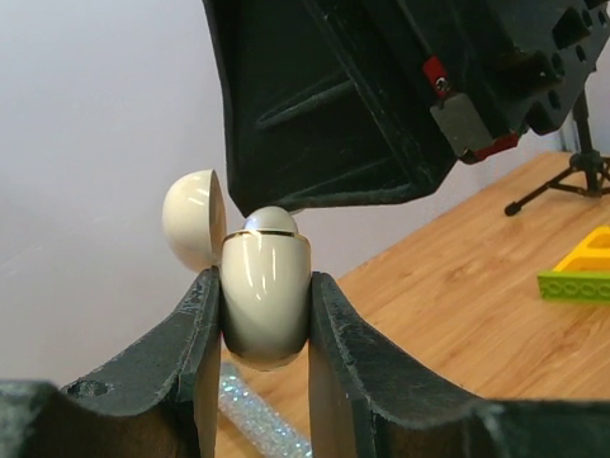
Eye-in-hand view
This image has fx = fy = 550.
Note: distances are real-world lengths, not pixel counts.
**How far apart, point to point, are pixel column 8, row 296 and pixel column 36, row 121? A rough figure will do.**
20cm.

**Pixel column 8, row 296 and pixel column 426, row 383: which is further from the camera?**
Pixel column 8, row 296.

**Estimate how far pixel column 283, row 402 lies from pixel column 174, row 415 in the physical scene. A rough figure will do.**
56cm.

**Guess how far pixel column 283, row 402 is from the lens. A rough figure will do.**
60cm.

**Which is at a greater distance from the camera, pixel column 174, row 415 or pixel column 147, row 6?**
Pixel column 147, row 6.

**In the actual world, pixel column 147, row 6 is how far from pixel column 9, row 246? A rough figure will do.**
32cm.

